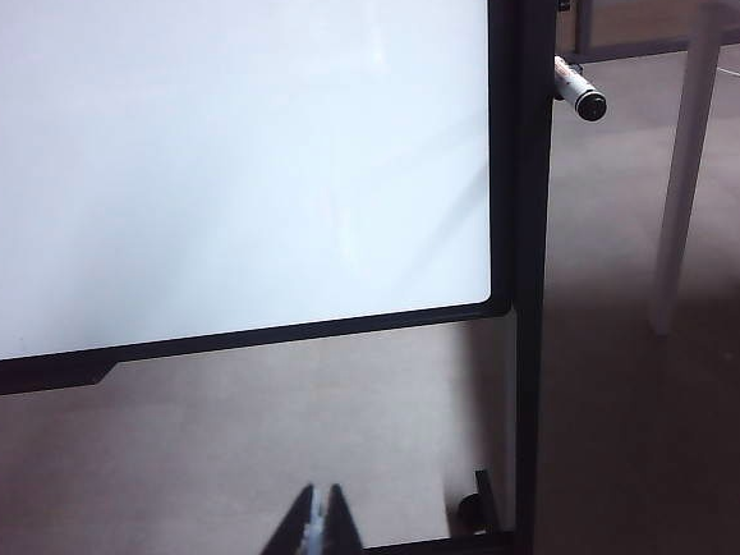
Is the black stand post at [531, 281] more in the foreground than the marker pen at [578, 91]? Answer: No.
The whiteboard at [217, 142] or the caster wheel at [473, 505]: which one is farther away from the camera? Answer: caster wheel
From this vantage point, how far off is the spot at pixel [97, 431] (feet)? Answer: 4.6
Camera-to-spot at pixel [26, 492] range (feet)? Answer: 4.2
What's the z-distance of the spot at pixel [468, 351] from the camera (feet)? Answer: 4.7
